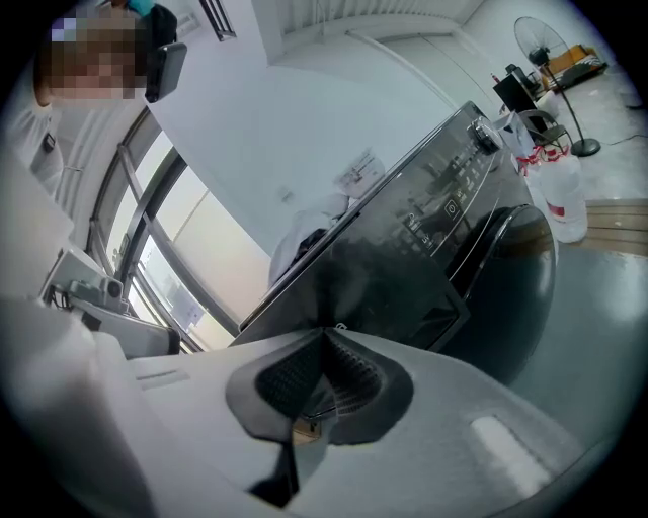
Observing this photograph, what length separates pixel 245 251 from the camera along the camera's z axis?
1334 mm

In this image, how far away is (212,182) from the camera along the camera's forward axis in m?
0.939

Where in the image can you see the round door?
(517, 254)

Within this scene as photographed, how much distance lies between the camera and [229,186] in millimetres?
952

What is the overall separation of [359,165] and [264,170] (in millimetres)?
830

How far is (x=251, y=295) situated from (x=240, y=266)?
0.307 meters

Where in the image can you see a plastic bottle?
(563,193)

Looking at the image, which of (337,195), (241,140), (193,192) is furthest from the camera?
(193,192)

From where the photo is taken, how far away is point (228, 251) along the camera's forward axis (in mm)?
1328

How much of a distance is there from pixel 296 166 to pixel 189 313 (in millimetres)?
1899

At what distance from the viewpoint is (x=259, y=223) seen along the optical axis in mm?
995

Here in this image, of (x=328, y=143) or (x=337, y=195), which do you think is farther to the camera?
(x=328, y=143)

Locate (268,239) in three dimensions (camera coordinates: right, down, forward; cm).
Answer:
(-37.3, -10.8, 101.1)

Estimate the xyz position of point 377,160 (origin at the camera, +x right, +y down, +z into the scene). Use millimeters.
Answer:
(151, -266, 378)

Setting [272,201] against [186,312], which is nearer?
[272,201]

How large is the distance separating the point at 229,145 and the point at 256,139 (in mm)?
226

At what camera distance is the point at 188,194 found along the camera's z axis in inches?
49.26

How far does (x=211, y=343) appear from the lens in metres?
1.431

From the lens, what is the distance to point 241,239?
1316mm

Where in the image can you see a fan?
[547, 41]

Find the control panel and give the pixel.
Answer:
[444, 193]
